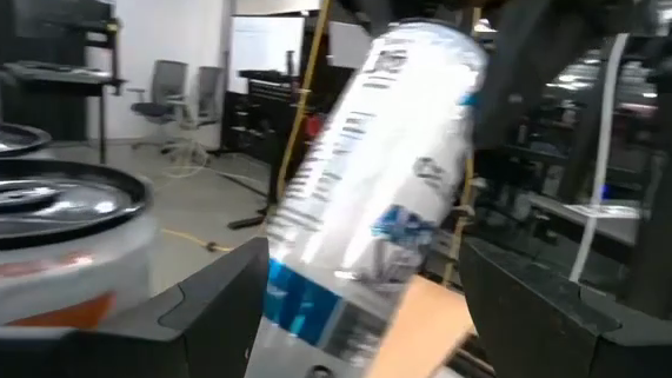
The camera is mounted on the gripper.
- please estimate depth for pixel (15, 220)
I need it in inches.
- It's 2.8 inches away.
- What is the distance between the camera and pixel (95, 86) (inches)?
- The depth is 104.8 inches.
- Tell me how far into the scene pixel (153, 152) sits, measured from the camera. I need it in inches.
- Estimated at 176.3 inches.
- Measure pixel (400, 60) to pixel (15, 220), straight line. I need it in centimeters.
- Roughly 12.4 centimeters in a straight line.
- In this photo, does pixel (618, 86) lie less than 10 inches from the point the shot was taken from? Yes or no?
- no
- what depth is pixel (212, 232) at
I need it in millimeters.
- 2729 millimeters, roughly.
